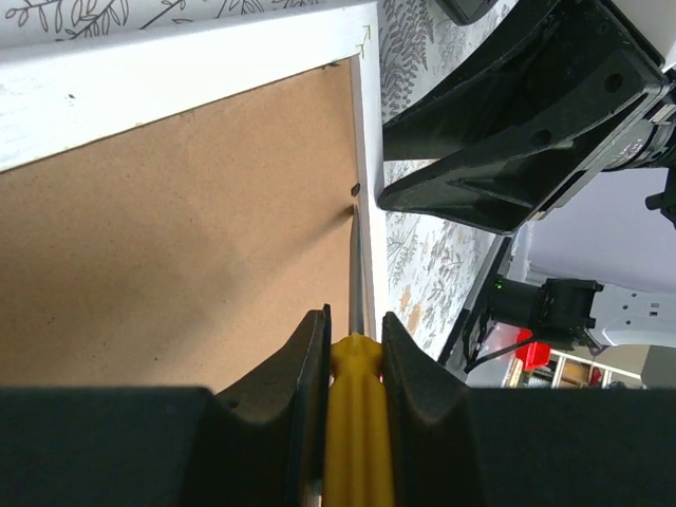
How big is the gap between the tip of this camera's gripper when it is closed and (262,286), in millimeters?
41

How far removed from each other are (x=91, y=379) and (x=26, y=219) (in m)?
0.04

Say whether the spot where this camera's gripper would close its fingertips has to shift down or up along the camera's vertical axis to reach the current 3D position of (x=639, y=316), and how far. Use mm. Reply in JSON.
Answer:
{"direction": "down", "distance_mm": 50}

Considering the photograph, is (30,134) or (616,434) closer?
(616,434)

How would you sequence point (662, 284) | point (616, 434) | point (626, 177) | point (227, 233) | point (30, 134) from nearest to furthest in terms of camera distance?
point (616, 434) → point (30, 134) → point (227, 233) → point (626, 177) → point (662, 284)

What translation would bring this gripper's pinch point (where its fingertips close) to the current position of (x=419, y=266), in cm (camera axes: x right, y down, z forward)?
(6.3, -0.9, 23.0)

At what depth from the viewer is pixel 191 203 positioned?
134 mm

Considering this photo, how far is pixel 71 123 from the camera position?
9.8cm

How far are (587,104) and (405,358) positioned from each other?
0.493ft

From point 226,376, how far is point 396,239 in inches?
7.34

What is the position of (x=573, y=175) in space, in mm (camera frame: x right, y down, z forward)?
(117, -39, 220)

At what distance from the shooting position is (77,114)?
99 millimetres

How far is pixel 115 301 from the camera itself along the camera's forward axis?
0.12 meters

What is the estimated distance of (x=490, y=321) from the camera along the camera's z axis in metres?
0.61

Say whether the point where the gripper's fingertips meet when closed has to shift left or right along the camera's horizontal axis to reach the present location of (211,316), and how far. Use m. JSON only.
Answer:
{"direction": "left", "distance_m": 0.047}

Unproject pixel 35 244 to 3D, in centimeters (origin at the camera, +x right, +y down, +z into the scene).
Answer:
(-6.5, -0.2, 10.1)

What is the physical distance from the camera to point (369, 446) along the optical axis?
8.6cm

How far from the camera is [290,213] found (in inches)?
6.93

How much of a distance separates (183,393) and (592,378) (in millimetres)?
4774

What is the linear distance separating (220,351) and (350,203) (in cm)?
9.2

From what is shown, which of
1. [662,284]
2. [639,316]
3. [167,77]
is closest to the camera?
[167,77]

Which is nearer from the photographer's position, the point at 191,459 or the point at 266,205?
the point at 191,459

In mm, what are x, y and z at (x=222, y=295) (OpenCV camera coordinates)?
(-38, 14, 153)

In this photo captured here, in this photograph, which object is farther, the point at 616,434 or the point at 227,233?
the point at 227,233

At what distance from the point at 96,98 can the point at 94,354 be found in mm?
62

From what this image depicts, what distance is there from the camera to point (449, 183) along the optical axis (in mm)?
218

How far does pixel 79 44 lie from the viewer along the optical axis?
3.96 inches
